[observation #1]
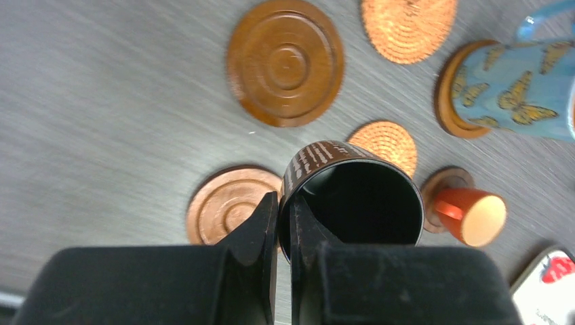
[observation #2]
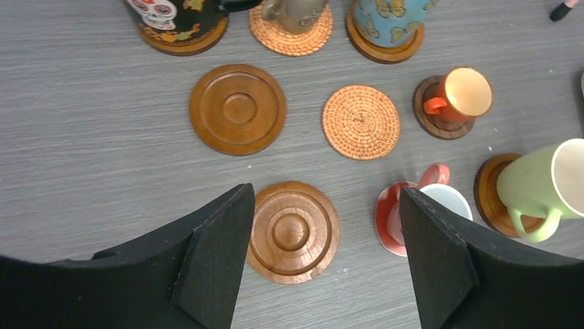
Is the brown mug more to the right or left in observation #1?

right

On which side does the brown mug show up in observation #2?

right

